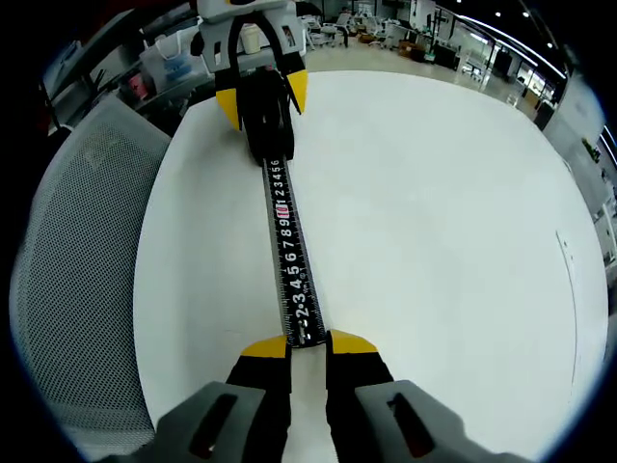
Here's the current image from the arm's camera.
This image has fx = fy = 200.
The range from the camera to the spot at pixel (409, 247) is 0.15 metres.
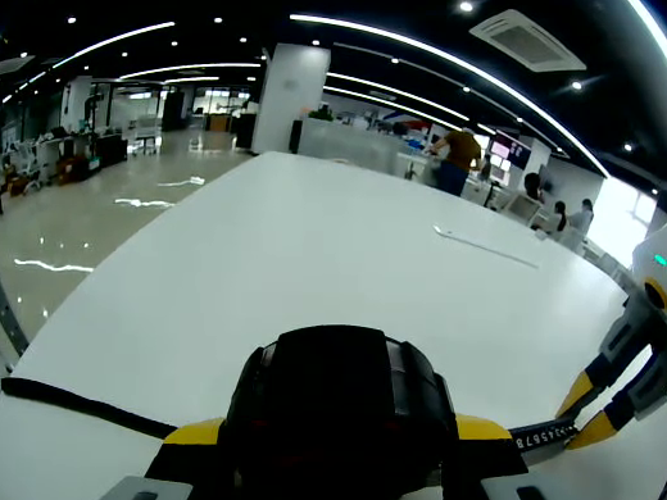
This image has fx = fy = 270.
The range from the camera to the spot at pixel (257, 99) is 5.11 metres.
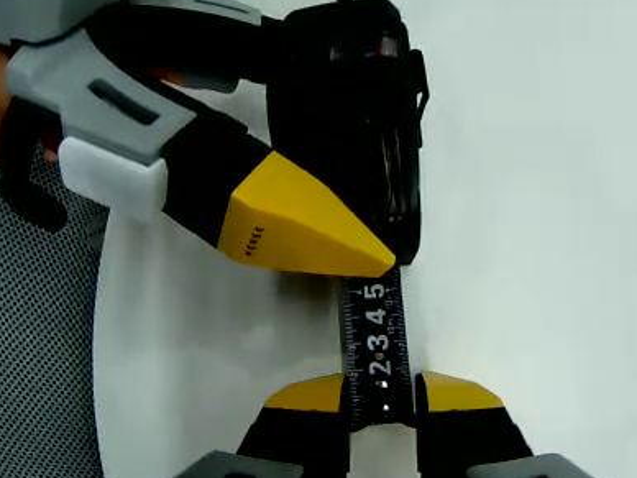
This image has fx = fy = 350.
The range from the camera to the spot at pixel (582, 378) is 0.11 metres.
